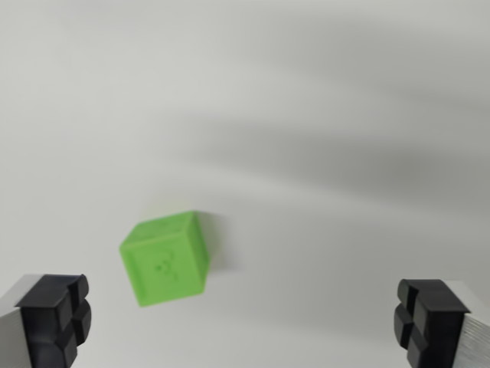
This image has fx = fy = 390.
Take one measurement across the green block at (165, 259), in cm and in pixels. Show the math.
True span ~ 7.0 cm
Edges: (155, 219), (175, 298)
Apparent span = sqrt((175 - 155)**2 + (298 - 219)**2) = 81 px
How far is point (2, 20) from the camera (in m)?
0.30
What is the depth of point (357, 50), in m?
0.31
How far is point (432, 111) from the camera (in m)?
0.32
